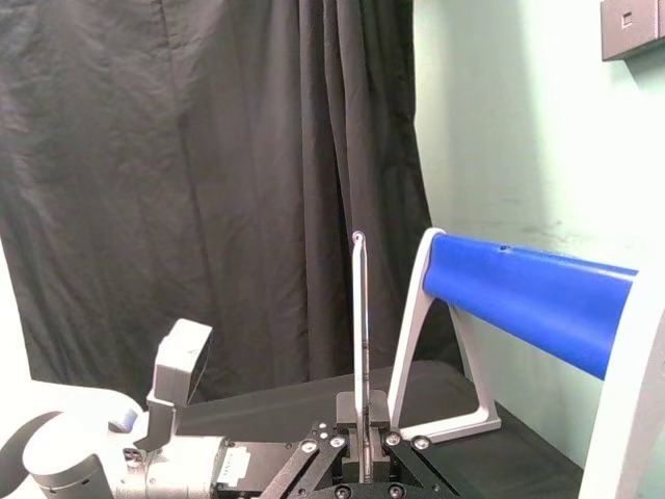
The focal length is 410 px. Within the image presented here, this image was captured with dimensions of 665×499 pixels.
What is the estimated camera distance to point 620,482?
0.733 ft

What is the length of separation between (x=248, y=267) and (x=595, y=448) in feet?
3.471

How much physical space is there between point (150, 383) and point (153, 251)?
434 mm

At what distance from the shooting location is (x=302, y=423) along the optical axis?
60.2 centimetres

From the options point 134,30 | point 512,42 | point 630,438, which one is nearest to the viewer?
point 630,438

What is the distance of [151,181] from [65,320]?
543mm

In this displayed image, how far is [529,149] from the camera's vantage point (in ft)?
2.780

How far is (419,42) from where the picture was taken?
4.111 feet

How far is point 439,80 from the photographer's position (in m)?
1.172

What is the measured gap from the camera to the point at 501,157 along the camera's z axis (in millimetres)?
944

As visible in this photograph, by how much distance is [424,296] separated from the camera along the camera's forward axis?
491 millimetres

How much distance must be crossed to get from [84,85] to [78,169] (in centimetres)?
24.6

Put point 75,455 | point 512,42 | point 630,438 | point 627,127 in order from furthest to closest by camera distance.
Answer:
point 512,42, point 627,127, point 75,455, point 630,438

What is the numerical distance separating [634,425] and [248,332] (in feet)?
3.650

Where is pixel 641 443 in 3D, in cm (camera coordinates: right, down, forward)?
(16.8, 10.3, 22.3)

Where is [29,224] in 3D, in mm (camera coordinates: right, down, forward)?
(-959, -100, 1266)

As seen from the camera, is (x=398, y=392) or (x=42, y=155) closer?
(x=398, y=392)

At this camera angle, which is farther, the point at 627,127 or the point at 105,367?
the point at 105,367

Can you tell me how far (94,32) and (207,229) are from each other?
645mm

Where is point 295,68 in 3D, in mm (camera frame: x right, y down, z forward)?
(-108, -496, 1074)

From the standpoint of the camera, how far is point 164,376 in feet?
0.821

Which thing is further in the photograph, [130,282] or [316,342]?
[130,282]

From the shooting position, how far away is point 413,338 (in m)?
0.493
